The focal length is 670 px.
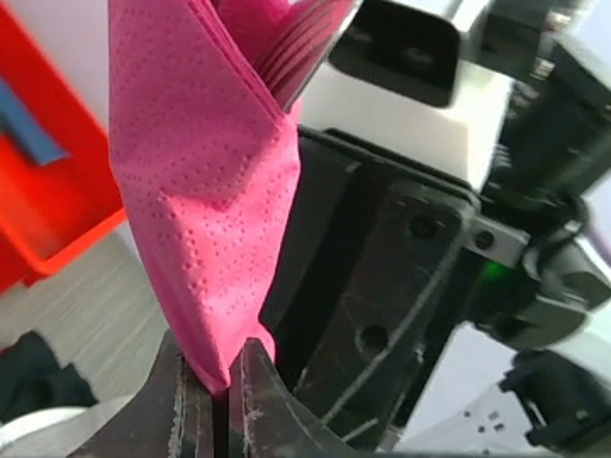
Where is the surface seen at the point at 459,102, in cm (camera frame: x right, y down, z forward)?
(4.4, -3.7, 20.3)

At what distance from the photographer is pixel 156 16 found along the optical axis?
90 millimetres

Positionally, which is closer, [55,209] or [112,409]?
[112,409]

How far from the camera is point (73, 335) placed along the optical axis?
663 mm

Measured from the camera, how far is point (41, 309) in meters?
0.642

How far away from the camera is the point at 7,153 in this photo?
736 millimetres

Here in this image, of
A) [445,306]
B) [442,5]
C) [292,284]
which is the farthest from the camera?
[445,306]

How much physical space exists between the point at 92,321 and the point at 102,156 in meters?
0.216

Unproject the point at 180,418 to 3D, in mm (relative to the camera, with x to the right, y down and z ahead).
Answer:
(-18, 27, 92)

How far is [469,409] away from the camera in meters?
0.557

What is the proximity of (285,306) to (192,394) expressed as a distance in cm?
9.1

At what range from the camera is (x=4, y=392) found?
496 mm

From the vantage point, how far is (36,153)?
0.751 meters

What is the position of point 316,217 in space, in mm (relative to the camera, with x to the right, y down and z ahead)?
(3, -3, 194)

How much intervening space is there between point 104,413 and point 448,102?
1.423ft

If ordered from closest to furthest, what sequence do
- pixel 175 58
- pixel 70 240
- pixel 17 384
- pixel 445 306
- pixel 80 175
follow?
pixel 175 58
pixel 445 306
pixel 17 384
pixel 70 240
pixel 80 175

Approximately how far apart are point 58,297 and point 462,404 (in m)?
0.563

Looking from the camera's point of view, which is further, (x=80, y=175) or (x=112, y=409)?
(x=80, y=175)

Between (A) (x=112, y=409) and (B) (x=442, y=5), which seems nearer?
(B) (x=442, y=5)

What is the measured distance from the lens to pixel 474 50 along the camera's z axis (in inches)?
7.37

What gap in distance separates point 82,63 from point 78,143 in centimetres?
11.9

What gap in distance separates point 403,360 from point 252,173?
116mm

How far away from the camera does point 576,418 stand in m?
0.503
